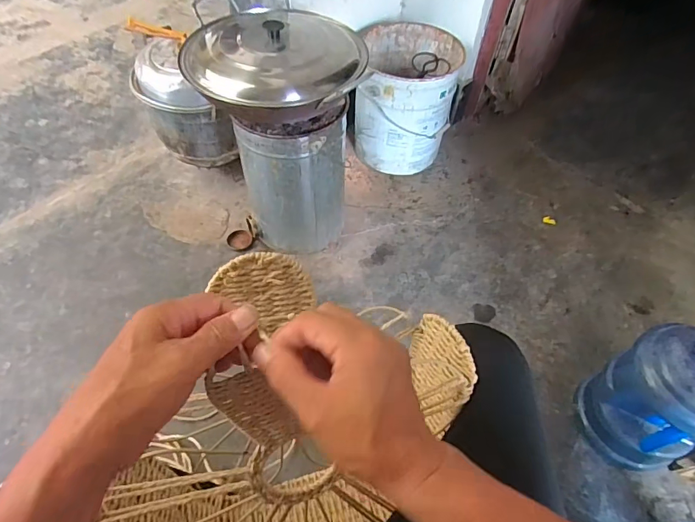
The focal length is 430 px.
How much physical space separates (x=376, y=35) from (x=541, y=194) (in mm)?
653

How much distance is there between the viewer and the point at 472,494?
0.885 ft

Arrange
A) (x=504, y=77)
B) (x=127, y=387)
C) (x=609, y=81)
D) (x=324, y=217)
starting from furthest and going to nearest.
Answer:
(x=609, y=81) → (x=504, y=77) → (x=324, y=217) → (x=127, y=387)

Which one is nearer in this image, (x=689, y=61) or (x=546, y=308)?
(x=546, y=308)

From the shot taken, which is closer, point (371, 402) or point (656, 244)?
point (371, 402)

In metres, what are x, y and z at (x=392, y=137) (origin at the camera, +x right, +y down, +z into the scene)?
(0.122, -0.338, 1.186)

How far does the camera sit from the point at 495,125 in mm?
1418

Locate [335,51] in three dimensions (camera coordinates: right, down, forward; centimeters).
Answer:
(-2.2, -37.8, 78.7)

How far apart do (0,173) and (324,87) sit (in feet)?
3.65

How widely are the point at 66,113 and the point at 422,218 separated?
1.23m

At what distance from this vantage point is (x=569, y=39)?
159.2 centimetres

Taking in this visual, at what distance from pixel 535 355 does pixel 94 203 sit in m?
1.21

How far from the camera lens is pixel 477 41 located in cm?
122.0

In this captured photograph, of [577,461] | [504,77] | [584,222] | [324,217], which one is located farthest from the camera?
[504,77]

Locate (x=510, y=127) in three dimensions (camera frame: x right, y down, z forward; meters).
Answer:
(0.533, -0.436, 1.419)

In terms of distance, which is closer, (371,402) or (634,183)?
(371,402)

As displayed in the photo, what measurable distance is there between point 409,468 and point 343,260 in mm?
861

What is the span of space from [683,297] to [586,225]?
281 mm

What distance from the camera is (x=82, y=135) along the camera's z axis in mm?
1392

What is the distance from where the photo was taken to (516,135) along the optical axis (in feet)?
4.61

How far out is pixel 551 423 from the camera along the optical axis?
0.90m

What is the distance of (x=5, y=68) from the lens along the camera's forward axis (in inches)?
61.74

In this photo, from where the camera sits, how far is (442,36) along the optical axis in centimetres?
117.6
